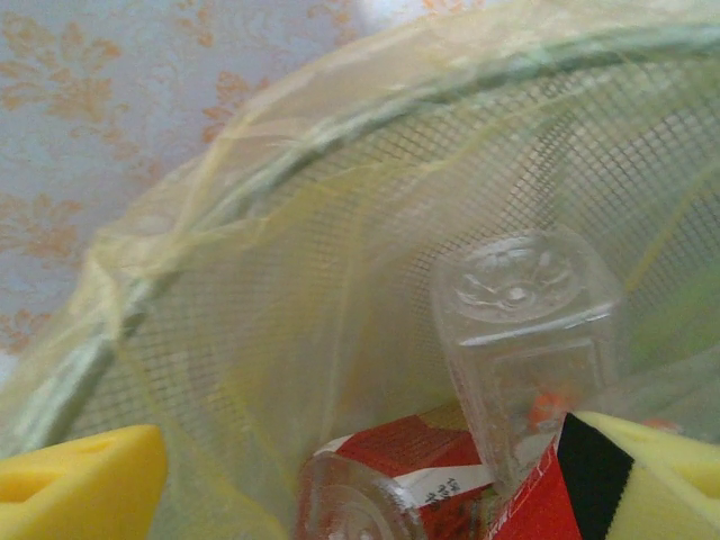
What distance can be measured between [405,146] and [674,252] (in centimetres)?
10.6

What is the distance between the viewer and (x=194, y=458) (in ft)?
0.427

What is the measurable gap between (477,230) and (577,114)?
51 millimetres

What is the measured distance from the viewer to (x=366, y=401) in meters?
0.207

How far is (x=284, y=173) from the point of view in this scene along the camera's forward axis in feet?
0.408

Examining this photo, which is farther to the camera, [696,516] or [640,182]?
[640,182]

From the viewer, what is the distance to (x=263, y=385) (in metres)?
0.153

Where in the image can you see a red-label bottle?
(394, 456)

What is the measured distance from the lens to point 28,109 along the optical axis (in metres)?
0.216

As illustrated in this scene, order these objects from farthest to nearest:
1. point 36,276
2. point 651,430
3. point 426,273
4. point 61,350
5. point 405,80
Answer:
1. point 36,276
2. point 426,273
3. point 405,80
4. point 61,350
5. point 651,430

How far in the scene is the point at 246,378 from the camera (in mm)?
145

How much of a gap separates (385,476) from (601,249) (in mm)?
119

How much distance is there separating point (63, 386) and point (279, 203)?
0.070m

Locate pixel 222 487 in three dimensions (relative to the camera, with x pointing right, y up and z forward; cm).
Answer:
(-4.2, -6.9, 14.0)

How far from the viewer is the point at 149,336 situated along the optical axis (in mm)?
113

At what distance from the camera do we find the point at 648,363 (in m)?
0.209

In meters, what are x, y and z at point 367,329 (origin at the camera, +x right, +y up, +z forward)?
(0.005, -0.024, 0.180)

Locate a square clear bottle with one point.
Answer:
(523, 326)

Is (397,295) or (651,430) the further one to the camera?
(397,295)
